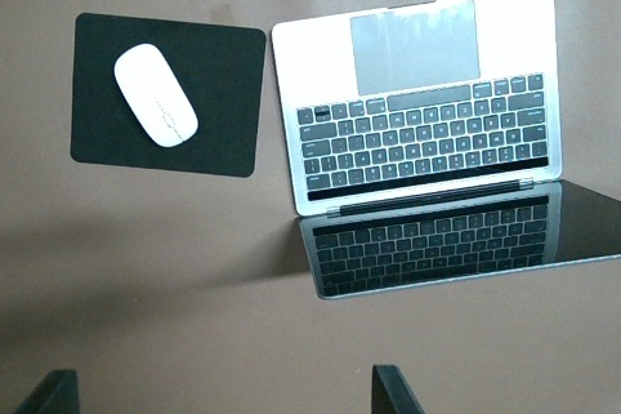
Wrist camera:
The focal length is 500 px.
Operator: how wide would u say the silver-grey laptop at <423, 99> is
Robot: about 203 millimeters
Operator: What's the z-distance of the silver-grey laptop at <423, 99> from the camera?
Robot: about 543 millimeters
